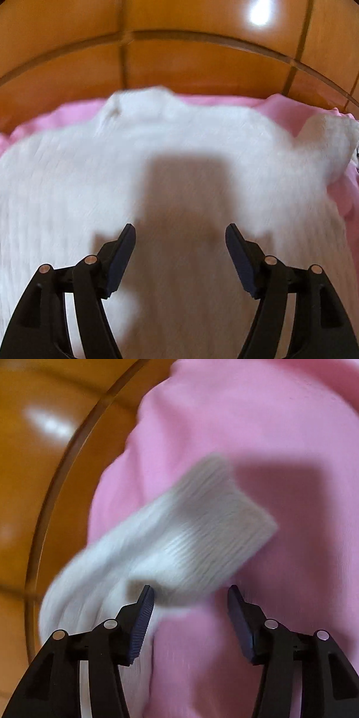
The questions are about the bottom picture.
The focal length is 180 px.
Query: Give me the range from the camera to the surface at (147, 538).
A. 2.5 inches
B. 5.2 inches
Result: B. 5.2 inches
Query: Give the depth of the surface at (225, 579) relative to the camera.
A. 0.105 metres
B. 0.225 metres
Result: A. 0.105 metres
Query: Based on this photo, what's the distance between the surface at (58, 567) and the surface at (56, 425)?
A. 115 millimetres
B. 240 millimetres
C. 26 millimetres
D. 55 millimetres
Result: B. 240 millimetres
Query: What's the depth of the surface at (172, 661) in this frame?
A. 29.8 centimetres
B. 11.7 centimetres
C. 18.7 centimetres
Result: B. 11.7 centimetres
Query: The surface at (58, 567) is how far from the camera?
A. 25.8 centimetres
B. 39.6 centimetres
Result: A. 25.8 centimetres
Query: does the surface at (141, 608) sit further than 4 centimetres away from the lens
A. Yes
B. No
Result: A. Yes
